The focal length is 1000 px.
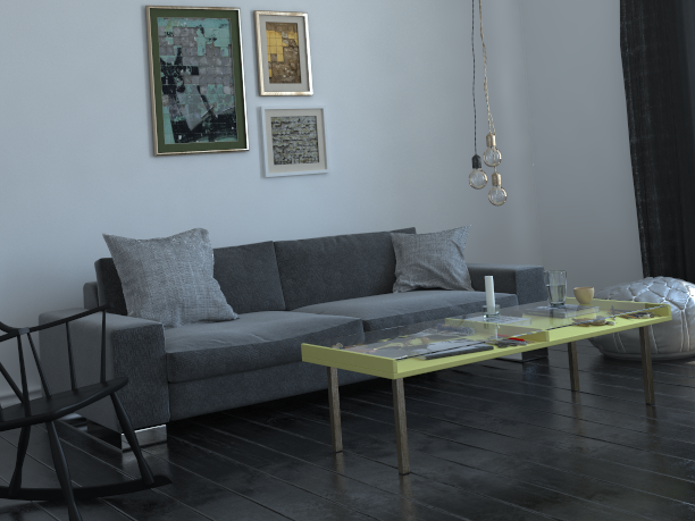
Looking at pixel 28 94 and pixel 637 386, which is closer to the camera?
pixel 637 386

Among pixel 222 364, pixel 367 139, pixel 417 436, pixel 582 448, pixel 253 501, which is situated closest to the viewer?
pixel 253 501

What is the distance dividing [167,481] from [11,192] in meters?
2.11

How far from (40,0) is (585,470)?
137 inches

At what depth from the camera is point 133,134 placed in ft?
17.4

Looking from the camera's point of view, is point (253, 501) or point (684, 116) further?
point (684, 116)

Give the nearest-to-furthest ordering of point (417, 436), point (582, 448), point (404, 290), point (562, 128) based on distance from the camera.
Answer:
1. point (582, 448)
2. point (417, 436)
3. point (404, 290)
4. point (562, 128)

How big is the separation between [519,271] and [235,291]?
4.82 ft

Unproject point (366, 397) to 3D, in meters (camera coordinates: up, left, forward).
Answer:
(-0.62, -0.09, 4.75)

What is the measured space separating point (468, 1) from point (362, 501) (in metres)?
4.17

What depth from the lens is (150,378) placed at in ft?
13.7

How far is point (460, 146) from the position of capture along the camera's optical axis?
6494 mm

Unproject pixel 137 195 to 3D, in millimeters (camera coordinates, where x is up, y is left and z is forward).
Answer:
(345, 1101, 5329)

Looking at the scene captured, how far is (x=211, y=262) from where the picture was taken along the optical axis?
4.99m

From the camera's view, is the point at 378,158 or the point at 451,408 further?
the point at 378,158

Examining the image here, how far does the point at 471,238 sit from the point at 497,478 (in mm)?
3344

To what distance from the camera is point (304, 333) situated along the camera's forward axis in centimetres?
455

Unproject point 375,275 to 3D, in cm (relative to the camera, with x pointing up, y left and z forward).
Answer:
(-8, -16, 560)

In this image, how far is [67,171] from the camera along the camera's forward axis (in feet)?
16.8

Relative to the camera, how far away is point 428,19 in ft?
20.8

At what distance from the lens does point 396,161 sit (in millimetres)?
6220

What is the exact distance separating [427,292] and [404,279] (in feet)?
0.72

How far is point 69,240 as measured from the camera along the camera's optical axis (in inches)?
203
